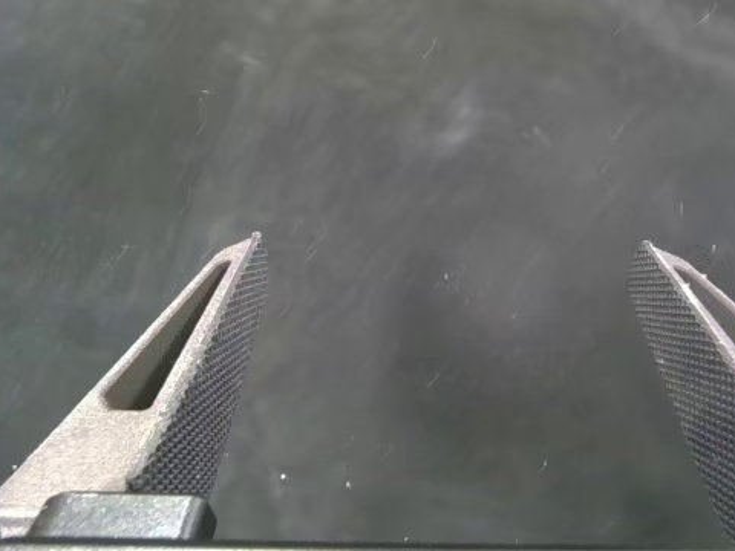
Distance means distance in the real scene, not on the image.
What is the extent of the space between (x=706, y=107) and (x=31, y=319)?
318mm

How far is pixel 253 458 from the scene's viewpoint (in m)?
0.17

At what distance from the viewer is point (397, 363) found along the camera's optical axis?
18.8 centimetres

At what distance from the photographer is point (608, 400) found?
18.3 cm

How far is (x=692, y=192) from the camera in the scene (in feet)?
0.72

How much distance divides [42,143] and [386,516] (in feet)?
0.70

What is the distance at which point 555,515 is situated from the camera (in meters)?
0.17

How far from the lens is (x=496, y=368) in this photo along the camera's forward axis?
0.19 meters

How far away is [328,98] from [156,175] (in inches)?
3.30

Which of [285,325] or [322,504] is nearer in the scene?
[322,504]

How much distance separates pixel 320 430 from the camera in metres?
0.18

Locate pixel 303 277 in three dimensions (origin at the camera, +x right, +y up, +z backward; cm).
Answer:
(-2.5, -0.1, -20.1)

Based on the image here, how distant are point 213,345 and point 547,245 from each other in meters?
0.15

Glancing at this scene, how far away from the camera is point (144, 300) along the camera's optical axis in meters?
0.20

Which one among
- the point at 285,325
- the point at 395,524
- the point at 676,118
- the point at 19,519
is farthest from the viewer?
the point at 676,118

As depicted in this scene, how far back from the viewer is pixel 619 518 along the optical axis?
0.17 m

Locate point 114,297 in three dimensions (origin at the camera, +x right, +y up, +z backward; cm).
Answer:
(-9.6, -0.9, -19.8)

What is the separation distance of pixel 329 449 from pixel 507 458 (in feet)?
0.21

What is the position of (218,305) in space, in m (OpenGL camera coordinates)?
(-0.030, -0.006, -0.105)

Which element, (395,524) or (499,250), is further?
(499,250)

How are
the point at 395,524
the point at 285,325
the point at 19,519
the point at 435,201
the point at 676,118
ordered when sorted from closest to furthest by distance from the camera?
the point at 19,519, the point at 395,524, the point at 285,325, the point at 435,201, the point at 676,118

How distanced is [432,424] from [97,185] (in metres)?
0.17

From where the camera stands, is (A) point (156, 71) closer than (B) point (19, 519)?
No
